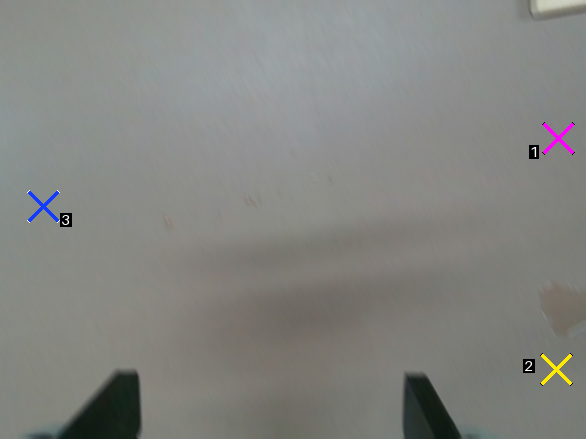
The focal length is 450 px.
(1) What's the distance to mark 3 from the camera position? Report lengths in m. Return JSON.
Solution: {"value_m": 0.558}
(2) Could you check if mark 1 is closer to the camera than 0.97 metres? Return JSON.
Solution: {"value": true}
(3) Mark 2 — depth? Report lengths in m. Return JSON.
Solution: {"value_m": 0.560}
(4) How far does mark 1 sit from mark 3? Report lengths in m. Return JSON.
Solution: {"value_m": 0.624}
